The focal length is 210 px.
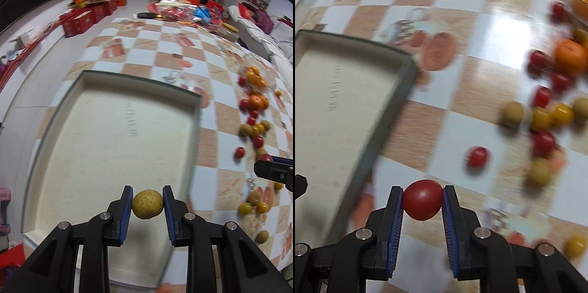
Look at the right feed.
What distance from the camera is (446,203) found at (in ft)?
0.331

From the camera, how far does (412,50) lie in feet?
0.757

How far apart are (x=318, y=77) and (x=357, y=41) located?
84 mm

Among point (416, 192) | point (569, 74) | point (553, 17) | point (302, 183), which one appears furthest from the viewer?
point (553, 17)

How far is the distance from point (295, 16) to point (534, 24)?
1.696 meters

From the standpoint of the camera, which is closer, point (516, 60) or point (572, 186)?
point (572, 186)

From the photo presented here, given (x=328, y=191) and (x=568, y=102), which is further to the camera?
(x=328, y=191)

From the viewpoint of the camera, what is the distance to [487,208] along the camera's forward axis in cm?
19.2

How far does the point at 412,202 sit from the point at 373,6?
0.291 meters

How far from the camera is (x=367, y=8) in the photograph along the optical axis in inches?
10.16

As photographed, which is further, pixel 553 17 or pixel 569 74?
pixel 553 17

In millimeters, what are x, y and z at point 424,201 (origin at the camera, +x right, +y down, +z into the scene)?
(-8, 29, 109)

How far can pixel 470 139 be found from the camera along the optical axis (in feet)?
0.670

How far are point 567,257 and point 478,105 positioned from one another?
182 millimetres

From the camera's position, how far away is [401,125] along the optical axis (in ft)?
0.722

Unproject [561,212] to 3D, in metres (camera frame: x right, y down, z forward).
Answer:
(0.117, 0.064, 0.177)

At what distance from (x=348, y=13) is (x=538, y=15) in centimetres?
27.6

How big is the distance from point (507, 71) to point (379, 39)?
16.4 cm

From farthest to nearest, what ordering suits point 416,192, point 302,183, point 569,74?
point 569,74 → point 302,183 → point 416,192

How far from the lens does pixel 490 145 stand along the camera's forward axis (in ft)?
0.655

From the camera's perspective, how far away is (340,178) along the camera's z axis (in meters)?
0.220

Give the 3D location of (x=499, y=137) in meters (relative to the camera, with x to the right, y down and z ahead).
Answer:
(0.055, -0.008, 0.199)

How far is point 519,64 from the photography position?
205 millimetres
